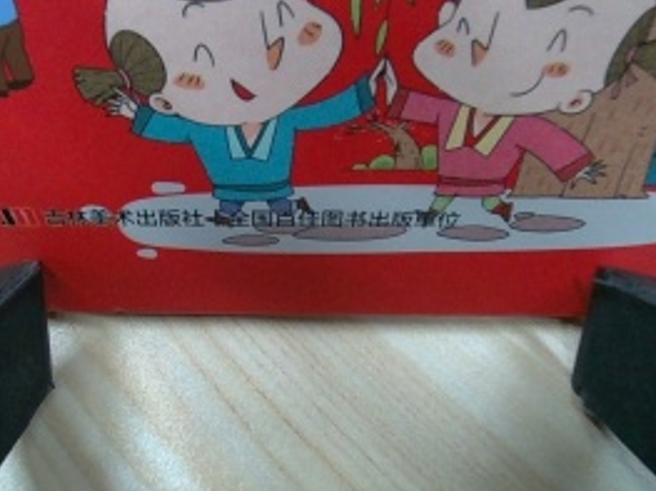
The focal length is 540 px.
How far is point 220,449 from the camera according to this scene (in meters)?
0.089

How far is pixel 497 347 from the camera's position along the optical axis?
10.3 centimetres

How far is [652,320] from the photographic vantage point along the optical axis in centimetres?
7.5

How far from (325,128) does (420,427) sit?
0.056 m

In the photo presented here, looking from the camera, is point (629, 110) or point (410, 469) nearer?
point (629, 110)

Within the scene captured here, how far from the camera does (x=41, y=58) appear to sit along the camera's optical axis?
57 millimetres

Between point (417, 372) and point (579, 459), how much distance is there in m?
0.029

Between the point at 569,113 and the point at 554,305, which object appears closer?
the point at 569,113

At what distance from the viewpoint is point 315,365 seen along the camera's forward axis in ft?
0.320

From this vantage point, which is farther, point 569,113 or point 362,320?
point 362,320

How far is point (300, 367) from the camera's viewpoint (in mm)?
97

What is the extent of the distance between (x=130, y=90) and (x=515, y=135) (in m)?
0.046

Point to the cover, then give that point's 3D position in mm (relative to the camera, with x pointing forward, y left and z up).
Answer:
[228, 63], at (60, 11, 20)

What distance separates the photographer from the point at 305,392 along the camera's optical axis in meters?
0.095

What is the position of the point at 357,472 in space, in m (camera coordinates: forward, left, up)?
(0.090, -0.005, -0.037)

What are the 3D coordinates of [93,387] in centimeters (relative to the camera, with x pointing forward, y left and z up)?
(9.0, 4.1, -2.5)

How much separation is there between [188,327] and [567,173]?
66 millimetres

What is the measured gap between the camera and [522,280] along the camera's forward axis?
8.5 centimetres
